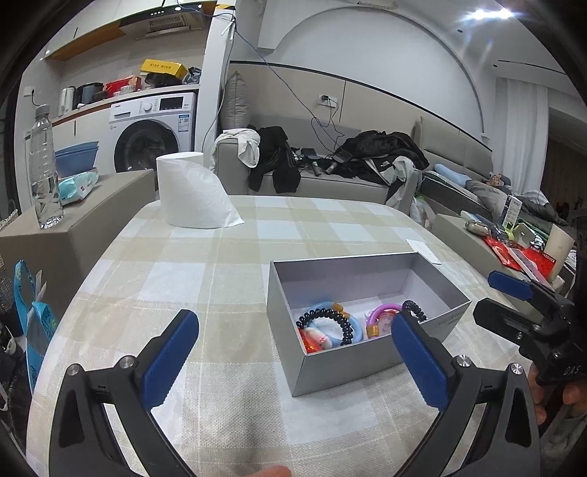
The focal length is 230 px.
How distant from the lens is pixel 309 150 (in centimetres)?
131.4

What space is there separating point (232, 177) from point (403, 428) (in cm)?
121.8

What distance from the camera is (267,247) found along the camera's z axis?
340 mm

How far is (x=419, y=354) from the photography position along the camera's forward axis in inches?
2.97

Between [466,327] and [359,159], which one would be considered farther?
[359,159]

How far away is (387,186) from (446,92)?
186.6 centimetres

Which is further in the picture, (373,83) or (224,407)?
(373,83)

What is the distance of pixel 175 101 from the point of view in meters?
0.981

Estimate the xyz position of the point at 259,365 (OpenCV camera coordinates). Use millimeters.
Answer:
(-29, 96, 171)

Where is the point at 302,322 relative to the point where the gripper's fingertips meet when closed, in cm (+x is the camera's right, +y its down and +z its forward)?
(0.8, 3.1, 6.9)

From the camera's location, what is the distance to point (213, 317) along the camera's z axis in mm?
209

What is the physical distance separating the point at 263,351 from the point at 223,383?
48 millimetres

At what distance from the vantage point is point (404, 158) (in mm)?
1298

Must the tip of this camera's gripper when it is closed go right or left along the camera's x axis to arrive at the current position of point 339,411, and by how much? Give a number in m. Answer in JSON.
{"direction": "right", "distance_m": 0.035}

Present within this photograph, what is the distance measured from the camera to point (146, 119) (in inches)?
37.44

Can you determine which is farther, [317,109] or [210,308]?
[317,109]

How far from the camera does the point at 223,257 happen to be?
0.987ft

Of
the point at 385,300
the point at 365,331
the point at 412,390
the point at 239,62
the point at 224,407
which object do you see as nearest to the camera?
the point at 224,407

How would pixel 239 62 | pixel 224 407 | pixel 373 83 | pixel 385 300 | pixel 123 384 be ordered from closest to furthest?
1. pixel 123 384
2. pixel 224 407
3. pixel 385 300
4. pixel 239 62
5. pixel 373 83

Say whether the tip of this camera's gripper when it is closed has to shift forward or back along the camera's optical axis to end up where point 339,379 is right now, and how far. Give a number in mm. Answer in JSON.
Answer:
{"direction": "forward", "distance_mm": 22}

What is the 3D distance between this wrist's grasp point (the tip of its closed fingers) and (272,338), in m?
0.084

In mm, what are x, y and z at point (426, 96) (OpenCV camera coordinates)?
(1442, -1674, 1710)

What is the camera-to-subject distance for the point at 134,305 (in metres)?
0.196

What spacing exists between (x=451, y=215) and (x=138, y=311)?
2121mm

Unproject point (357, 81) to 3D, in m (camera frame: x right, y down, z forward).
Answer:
(0.584, -1.540, 1.570)

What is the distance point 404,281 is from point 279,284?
0.587 feet

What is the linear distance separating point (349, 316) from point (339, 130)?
1.844m
